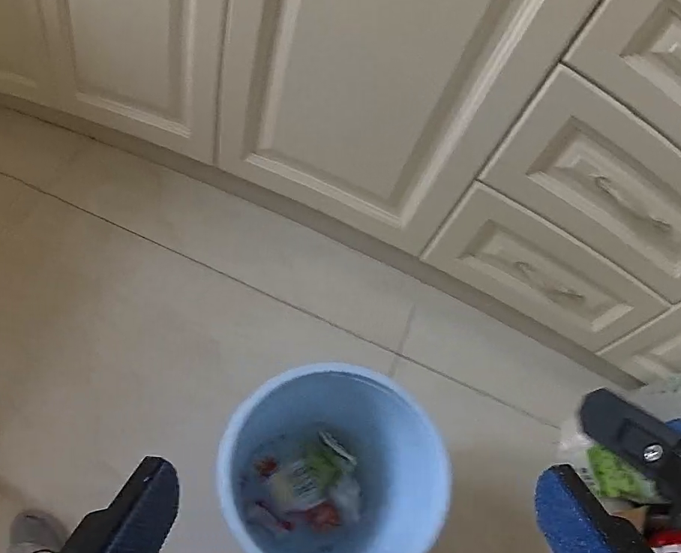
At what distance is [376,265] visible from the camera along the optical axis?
89.3 centimetres

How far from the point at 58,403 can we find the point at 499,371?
806 mm

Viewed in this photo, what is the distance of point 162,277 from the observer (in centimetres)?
80.3

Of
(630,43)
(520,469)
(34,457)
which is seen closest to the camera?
(630,43)

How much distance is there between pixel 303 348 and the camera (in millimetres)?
805

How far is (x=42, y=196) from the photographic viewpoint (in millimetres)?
824

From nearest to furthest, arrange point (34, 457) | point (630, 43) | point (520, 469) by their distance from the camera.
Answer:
point (630, 43)
point (34, 457)
point (520, 469)

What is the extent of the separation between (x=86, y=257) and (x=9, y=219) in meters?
0.218

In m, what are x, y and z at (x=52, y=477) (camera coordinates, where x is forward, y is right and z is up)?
(0.603, -0.462, -0.303)

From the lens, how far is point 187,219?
2.853ft

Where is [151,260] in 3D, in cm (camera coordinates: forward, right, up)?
(81.2, -34.0, 3.4)

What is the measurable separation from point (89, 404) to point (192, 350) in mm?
198

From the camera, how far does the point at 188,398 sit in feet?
2.355

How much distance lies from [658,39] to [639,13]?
0.113ft

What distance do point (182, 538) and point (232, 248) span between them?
20.02 inches

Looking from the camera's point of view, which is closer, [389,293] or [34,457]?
[34,457]

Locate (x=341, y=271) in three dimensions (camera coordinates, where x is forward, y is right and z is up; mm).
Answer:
(886, 2, 8)

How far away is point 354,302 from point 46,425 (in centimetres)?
58.2

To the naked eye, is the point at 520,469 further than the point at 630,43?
Yes

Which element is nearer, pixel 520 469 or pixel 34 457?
pixel 34 457

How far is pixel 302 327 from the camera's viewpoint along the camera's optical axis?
820 mm

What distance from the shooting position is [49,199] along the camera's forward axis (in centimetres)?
82.4

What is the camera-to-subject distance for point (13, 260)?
0.751 metres
